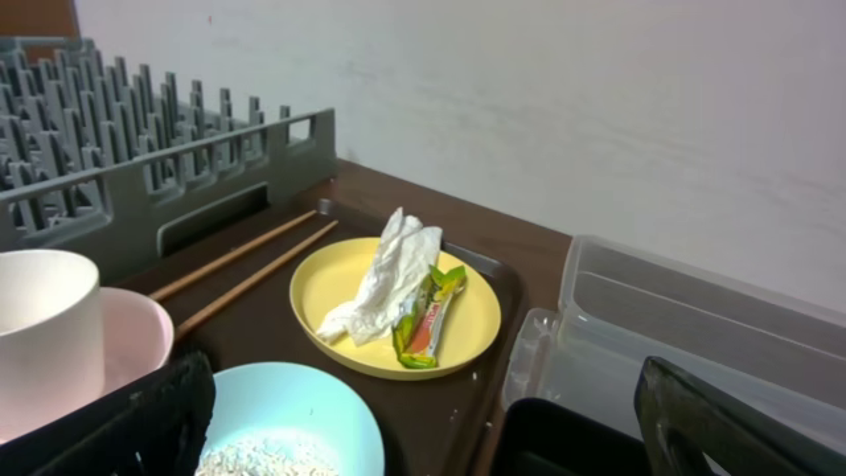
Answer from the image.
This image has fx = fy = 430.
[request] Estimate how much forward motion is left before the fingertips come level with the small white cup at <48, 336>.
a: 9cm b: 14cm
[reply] a: 9cm
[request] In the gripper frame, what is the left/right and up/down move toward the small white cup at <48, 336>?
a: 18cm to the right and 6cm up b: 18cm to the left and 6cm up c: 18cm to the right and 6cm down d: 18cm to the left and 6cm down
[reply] d: 18cm to the left and 6cm down
